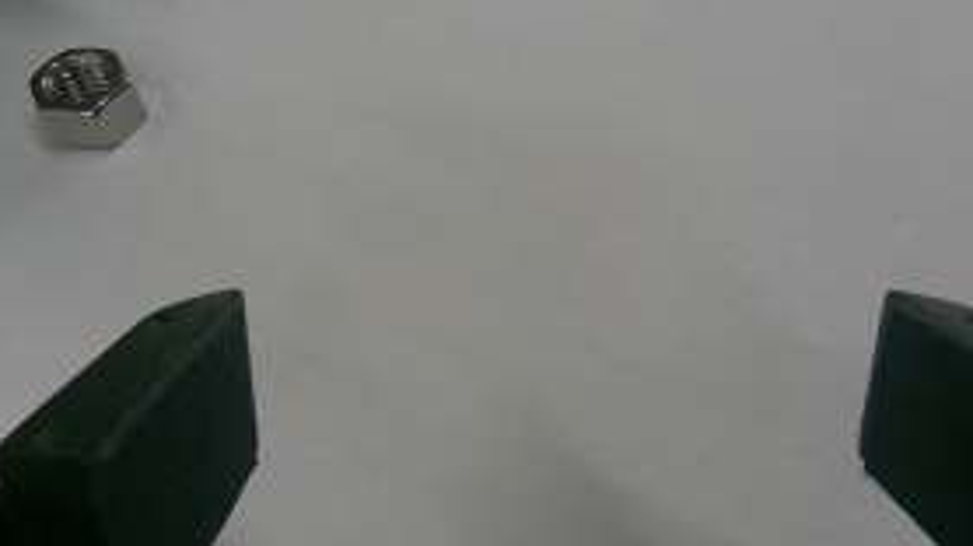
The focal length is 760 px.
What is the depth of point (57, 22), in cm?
19.6
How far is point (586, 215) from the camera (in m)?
0.17
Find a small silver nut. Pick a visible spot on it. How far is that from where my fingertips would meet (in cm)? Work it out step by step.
Where the fingertips would meet: pixel (545, 341), depth ≈ 11.2 cm
Small silver nut: pixel (85, 99), depth ≈ 16.7 cm
Forward = object depth - fingertip depth = 16.7 - 11.2 = 5.5 cm
Right of the fingertips ≈ -9.7 cm
Down from the fingertips ≈ -5.0 cm
Total distance = sqrt(forward^2 + right^2 + down^2) = sqrt(5.5^2 + (-9.7)^2 + (-5.0)^2) = 12.2 cm
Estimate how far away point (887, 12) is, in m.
0.21
